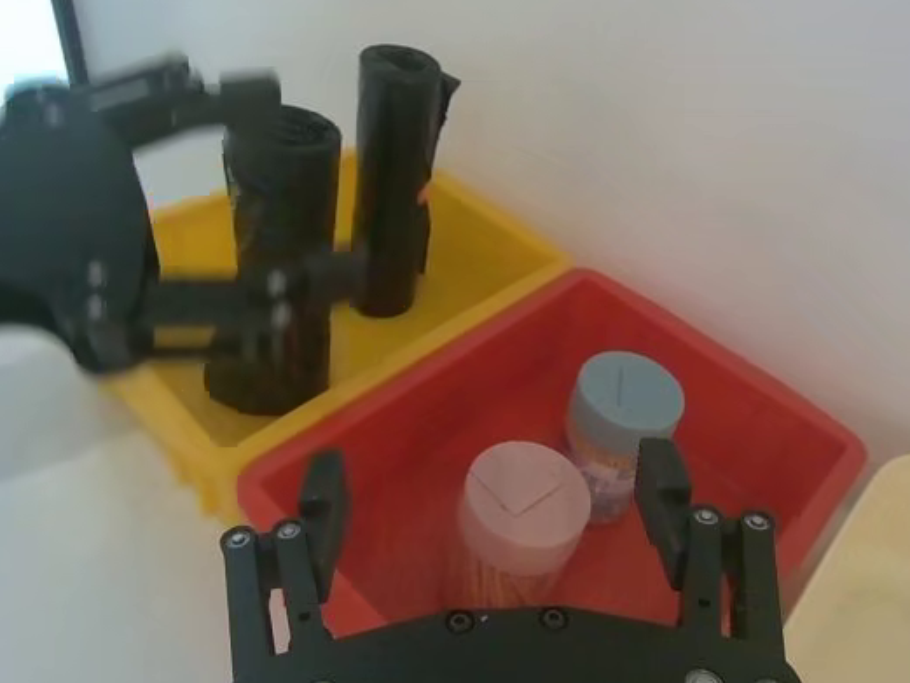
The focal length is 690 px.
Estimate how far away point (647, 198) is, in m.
0.39
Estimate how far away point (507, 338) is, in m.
0.36
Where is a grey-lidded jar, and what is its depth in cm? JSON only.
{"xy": [627, 397], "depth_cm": 30.9}
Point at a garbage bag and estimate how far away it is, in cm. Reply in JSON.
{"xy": [278, 222], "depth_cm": 29.3}
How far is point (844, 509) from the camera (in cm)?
34.2
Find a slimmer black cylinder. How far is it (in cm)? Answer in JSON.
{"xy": [397, 163], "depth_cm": 37.1}
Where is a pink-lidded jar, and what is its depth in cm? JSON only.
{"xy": [524, 500], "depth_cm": 26.0}
